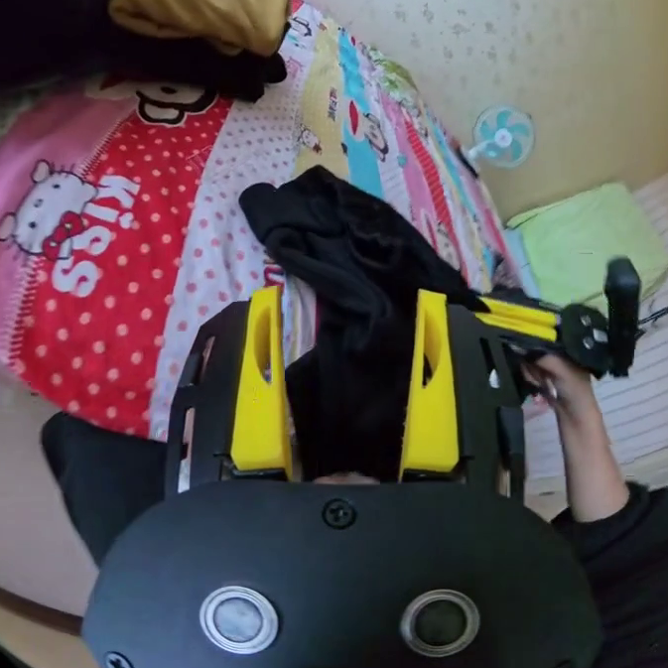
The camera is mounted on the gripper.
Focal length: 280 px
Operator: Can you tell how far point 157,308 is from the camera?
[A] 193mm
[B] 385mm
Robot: A
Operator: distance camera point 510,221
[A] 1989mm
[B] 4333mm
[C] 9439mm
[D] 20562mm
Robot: A
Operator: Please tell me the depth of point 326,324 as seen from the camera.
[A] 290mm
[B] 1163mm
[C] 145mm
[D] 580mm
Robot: A
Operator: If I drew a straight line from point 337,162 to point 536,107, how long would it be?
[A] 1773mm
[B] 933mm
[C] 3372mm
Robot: A
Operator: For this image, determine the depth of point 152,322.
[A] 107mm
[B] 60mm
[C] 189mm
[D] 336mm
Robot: C
